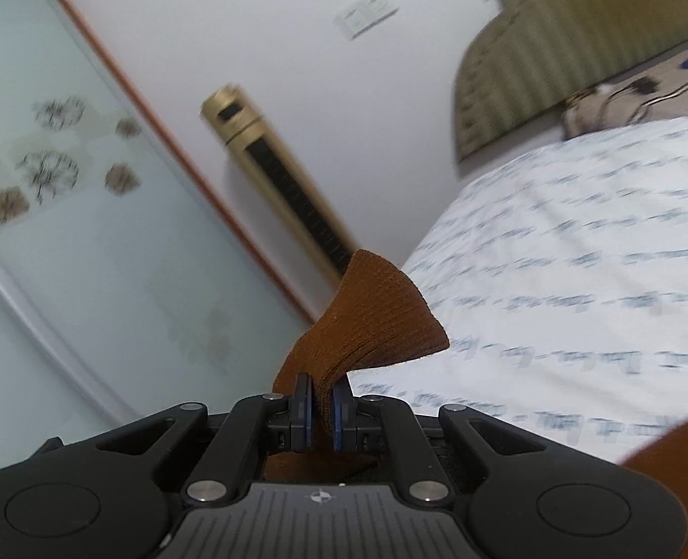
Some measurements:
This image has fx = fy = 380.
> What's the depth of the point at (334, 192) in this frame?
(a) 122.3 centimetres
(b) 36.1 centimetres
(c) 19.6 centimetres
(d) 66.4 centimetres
(a) 122.3 centimetres
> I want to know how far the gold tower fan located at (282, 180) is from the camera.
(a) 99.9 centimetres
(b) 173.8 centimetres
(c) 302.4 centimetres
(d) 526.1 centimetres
(a) 99.9 centimetres
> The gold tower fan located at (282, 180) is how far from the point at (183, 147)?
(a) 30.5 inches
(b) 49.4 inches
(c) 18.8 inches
(c) 18.8 inches
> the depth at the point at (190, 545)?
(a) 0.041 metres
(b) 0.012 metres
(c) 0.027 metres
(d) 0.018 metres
(a) 0.041 metres
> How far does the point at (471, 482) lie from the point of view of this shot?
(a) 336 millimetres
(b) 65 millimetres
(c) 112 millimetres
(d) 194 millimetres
(b) 65 millimetres
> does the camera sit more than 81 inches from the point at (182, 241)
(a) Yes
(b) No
(b) No
